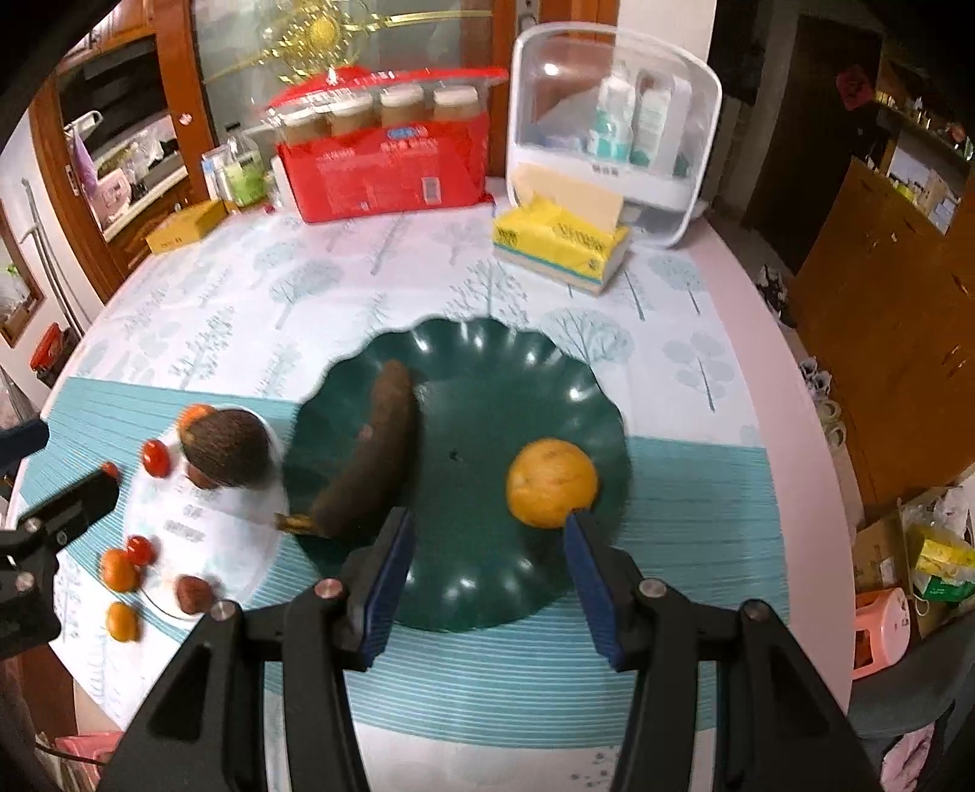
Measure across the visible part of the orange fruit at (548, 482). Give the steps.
Real size ≈ 5.6 cm
Edge pixels: (510, 511), (586, 454)
Size in pixels = √((586 − 510)² + (511 − 454)²) = 95 px
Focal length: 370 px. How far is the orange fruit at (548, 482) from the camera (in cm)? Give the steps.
Distance from the camera = focal length × real size ÷ size in pixels = 370 × 5.6 ÷ 95 = 21.8 cm
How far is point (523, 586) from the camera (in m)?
0.198
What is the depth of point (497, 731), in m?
0.163
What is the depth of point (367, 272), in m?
0.388
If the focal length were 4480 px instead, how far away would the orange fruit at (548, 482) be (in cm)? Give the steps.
Distance from the camera = focal length × real size ÷ size in pixels = 4480 × 5.6 ÷ 95 = 264.1 cm
